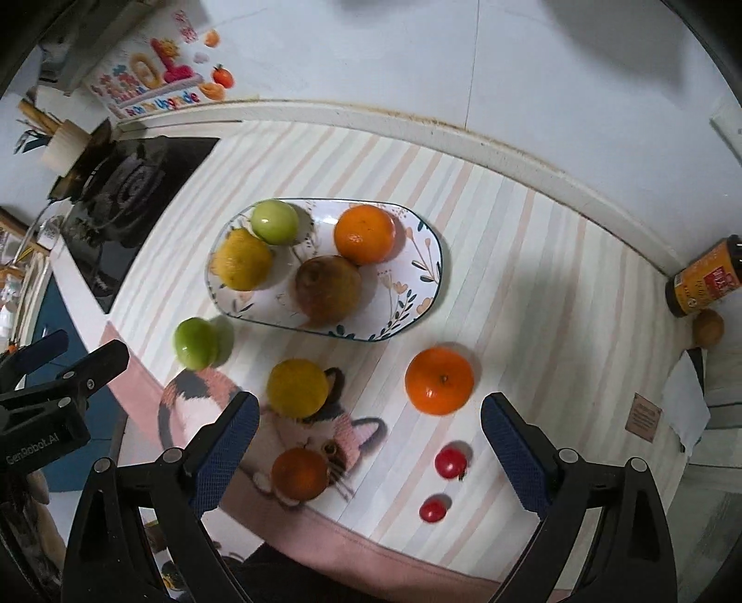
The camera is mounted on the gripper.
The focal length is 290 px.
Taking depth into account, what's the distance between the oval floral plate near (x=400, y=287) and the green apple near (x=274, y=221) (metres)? 0.151 metres
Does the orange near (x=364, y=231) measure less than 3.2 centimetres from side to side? No
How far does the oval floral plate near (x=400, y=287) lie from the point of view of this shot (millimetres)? 291 millimetres
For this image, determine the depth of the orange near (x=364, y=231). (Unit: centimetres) 26.1 centimetres
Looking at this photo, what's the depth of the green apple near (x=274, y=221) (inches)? 11.1 inches
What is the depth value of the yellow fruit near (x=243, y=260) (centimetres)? 26.2 centimetres
